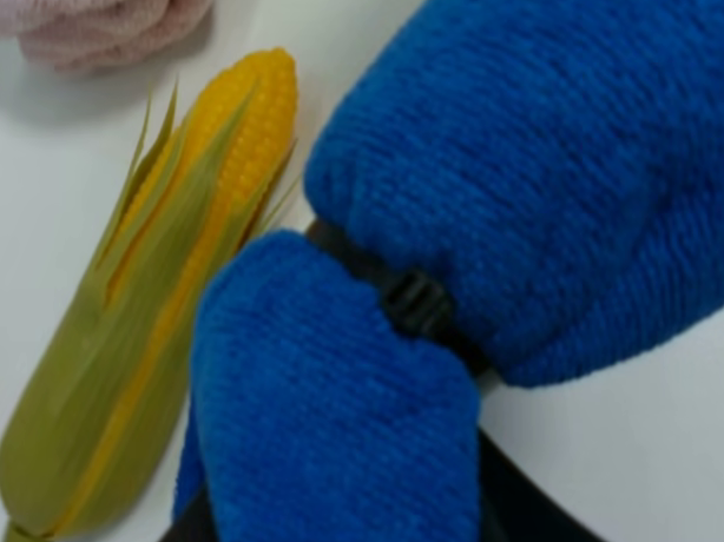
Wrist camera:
> Find the depth of point (46, 215). Roughly is fine.
31 centimeters
> Find the depth of the corn cob at (204, 235). Roughly is fine.
24 centimeters
> Find the depth of point (186, 85). Roughly is fine.
30 centimeters
> Find the depth of point (140, 232). Roughly is fine.
24 centimeters
> Find the depth of point (289, 33). Roughly is fine.
29 centimeters
> Find the depth of point (269, 141). Roughly is fine.
24 centimeters
> Along the viewing direction, how far away is point (637, 437)? Roughly is fine.
22 centimeters
